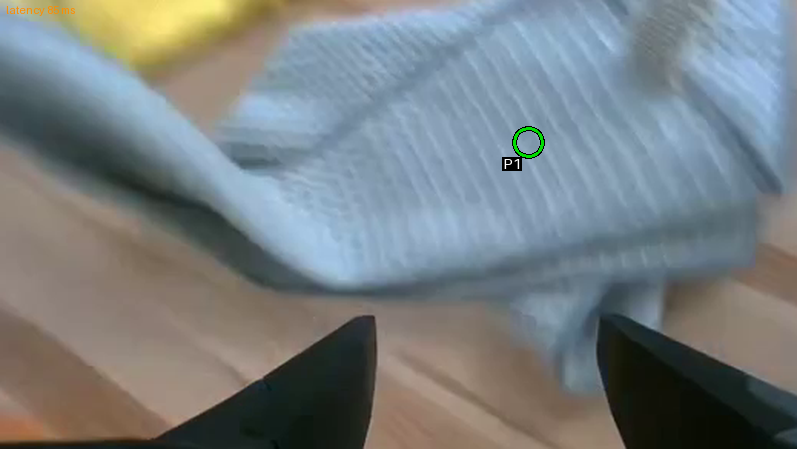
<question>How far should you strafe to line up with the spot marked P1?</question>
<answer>I need to move sideways to line up with the spot marked P1, and the move is 2.4 cm right.</answer>
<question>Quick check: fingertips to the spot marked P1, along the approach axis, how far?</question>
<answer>The gripper's remaining advance to be level with the spot marked P1 is 11.2 cm.</answer>
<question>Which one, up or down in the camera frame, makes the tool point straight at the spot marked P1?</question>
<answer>As shown by the wrist cam, the gripper reaches the spot marked P1 in aim by moving up.</answer>
